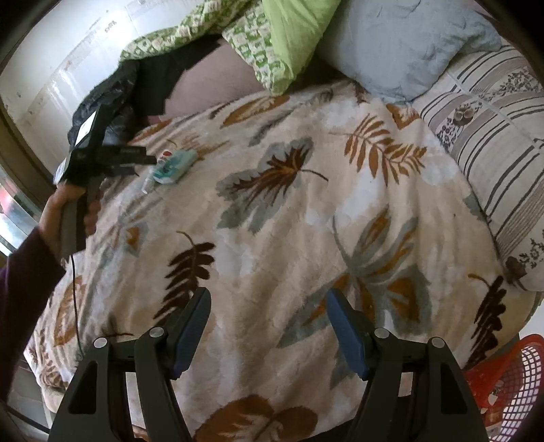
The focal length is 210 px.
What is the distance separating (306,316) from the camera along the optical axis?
0.156 meters

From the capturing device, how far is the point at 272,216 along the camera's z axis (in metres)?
0.221

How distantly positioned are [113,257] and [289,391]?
29.7cm

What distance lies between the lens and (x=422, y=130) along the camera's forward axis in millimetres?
261

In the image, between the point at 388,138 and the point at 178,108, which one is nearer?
the point at 388,138

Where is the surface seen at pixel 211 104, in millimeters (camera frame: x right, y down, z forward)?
(-165, -380, 511)

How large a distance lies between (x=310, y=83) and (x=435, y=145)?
0.360 metres

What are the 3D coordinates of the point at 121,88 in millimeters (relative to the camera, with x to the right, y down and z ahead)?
(-465, -465, 415)

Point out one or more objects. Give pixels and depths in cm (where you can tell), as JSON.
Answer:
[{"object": "tube", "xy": [149, 183], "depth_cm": 31.7}, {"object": "red mesh basket", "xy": [506, 380]}]

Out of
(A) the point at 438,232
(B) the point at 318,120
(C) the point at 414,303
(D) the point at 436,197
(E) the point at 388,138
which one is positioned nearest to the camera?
(C) the point at 414,303

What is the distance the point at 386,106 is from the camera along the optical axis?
30.5cm

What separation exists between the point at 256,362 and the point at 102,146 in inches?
12.03

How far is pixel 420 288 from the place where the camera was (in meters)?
0.141

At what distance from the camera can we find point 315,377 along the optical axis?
13.1cm

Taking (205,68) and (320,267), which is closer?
(320,267)

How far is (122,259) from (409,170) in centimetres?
40.3

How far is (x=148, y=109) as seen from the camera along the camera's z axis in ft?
1.629

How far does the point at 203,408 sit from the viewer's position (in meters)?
0.130
